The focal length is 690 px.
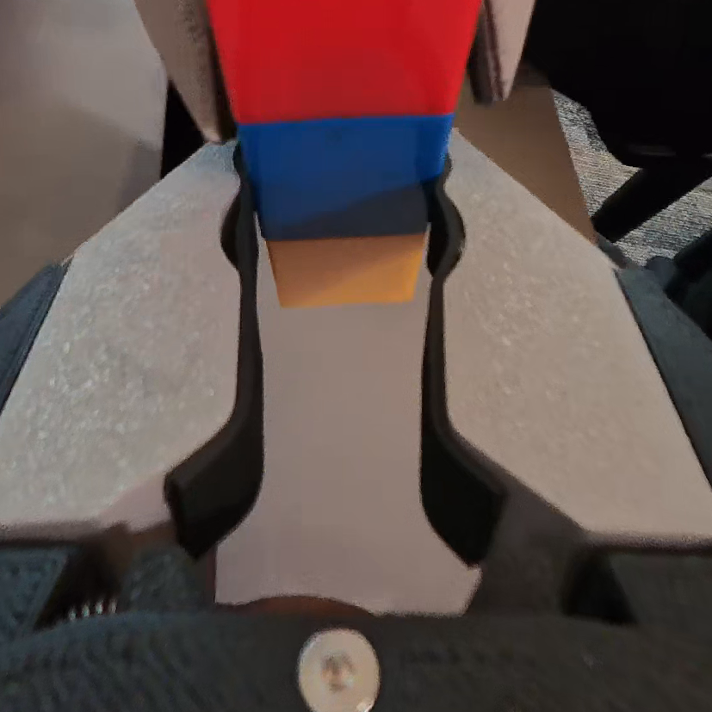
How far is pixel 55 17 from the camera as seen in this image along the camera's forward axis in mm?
212

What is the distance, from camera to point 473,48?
93mm

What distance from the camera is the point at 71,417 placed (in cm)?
7.6

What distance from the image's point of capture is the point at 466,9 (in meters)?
0.071

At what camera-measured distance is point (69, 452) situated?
73mm
